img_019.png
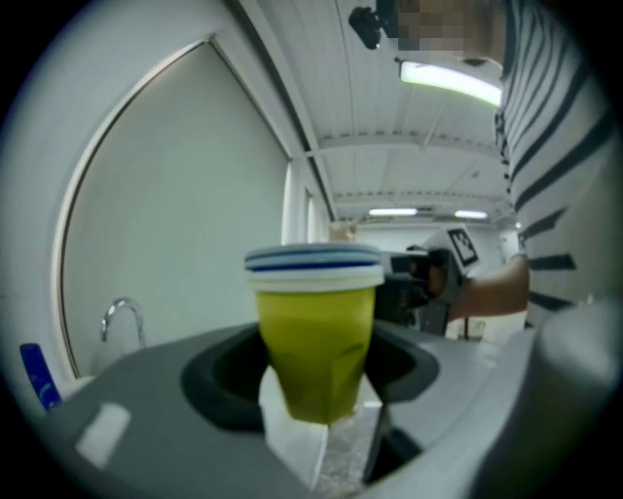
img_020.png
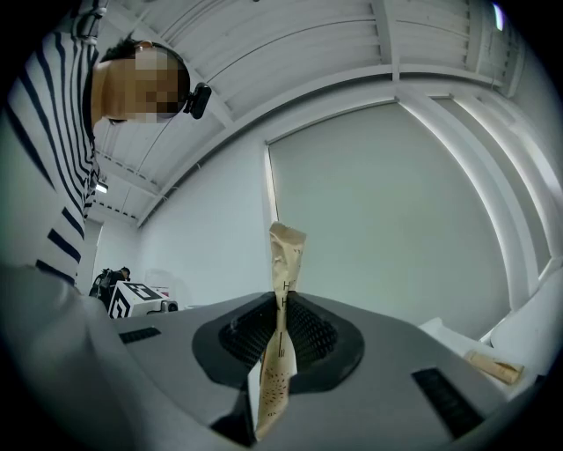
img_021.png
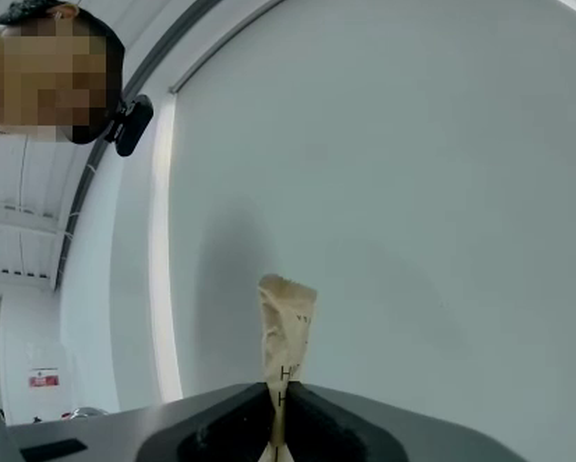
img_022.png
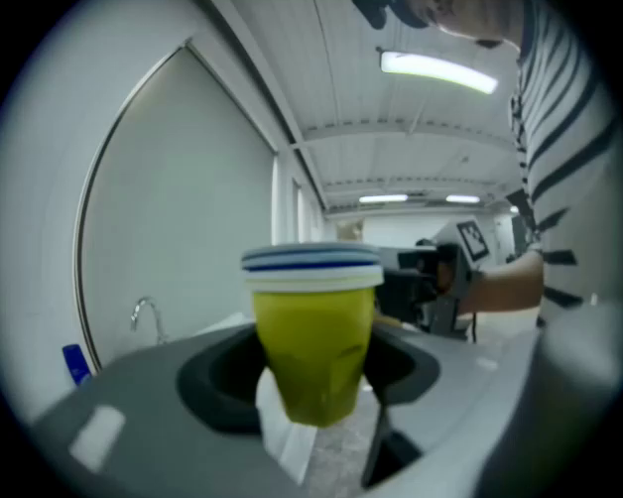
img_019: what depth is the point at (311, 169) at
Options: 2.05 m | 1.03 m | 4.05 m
2.05 m
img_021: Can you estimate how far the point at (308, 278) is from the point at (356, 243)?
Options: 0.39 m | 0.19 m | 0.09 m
0.09 m
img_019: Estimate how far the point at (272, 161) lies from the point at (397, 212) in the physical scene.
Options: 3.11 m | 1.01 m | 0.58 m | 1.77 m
3.11 m
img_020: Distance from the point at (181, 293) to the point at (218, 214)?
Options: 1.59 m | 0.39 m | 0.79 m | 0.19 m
0.79 m
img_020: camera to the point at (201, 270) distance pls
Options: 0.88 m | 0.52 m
0.88 m
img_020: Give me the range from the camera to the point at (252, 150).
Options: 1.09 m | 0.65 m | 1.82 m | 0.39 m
1.09 m
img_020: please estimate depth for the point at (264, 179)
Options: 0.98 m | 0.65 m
0.98 m
